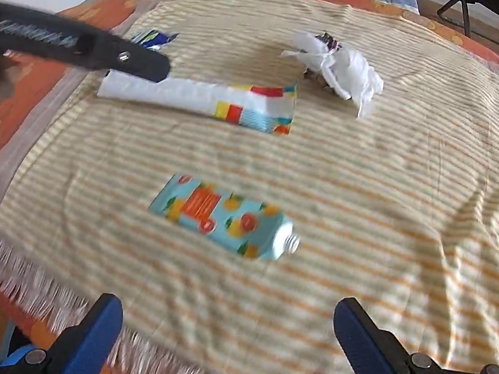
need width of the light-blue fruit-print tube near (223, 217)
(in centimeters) Around 3.7 cm.
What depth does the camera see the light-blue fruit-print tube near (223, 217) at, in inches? Around 7.8 in.
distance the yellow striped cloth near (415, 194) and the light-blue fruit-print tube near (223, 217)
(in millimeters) Around 147 mm.
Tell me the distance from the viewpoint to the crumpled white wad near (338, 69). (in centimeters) Around 21.1 cm.
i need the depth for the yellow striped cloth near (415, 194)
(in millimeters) Around 191 mm.
